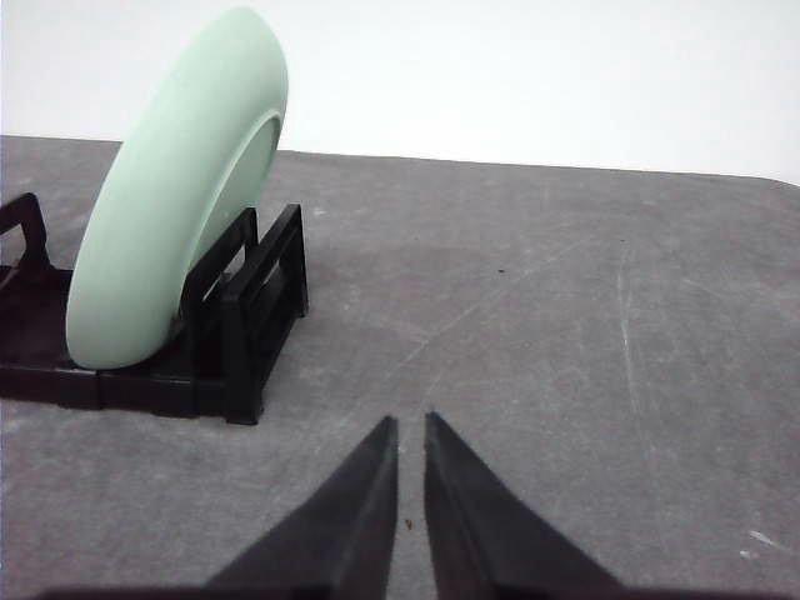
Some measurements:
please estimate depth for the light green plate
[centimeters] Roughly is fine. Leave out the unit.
22

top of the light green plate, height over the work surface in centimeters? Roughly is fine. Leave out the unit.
18

